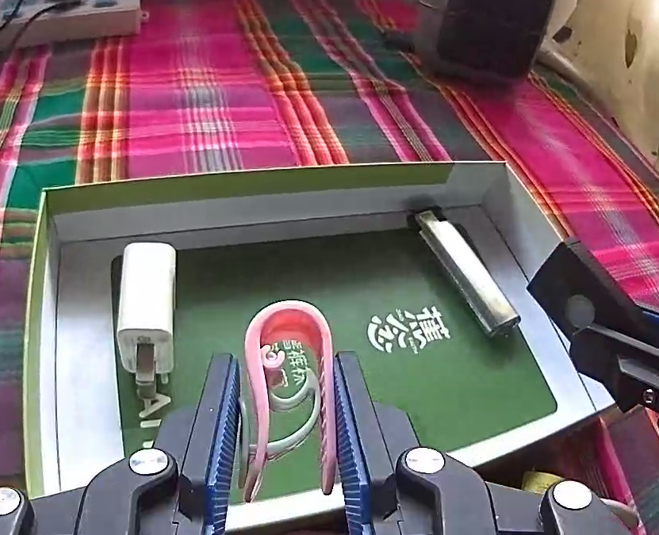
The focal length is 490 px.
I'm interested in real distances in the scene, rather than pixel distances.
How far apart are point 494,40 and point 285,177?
0.270m

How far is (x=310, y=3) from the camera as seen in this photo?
1.505 feet

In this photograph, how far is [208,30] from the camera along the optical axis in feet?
1.230

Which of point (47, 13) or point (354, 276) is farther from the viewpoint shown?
point (47, 13)

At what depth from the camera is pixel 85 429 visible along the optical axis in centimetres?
15.7

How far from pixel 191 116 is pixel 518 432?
257 mm

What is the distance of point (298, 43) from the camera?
15.19 inches

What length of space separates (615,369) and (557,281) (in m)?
0.041

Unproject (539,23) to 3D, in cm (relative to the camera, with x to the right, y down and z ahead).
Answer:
(18.8, -20.7, 35.9)

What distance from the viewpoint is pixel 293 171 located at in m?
0.221

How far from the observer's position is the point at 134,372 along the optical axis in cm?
17.3

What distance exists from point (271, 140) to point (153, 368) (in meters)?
0.171

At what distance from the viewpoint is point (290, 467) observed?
0.169 m

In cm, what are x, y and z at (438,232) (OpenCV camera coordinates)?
(5.7, -1.7, 24.7)

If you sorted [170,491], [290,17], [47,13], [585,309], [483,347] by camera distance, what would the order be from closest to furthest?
[170,491], [585,309], [483,347], [47,13], [290,17]

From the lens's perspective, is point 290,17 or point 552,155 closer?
point 552,155

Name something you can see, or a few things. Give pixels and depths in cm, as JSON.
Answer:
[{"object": "shallow green box", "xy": [281, 185], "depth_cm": 22.3}, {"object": "small heater", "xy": [487, 11], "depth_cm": 35.2}, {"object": "power strip", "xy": [10, 20], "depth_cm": 29.5}, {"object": "silver lighter", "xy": [463, 269], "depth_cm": 23.5}, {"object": "white charger plug", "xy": [147, 300], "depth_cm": 16.2}, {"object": "pink U-shaped clip", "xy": [283, 330], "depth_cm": 12.3}]

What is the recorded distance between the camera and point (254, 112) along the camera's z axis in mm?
304
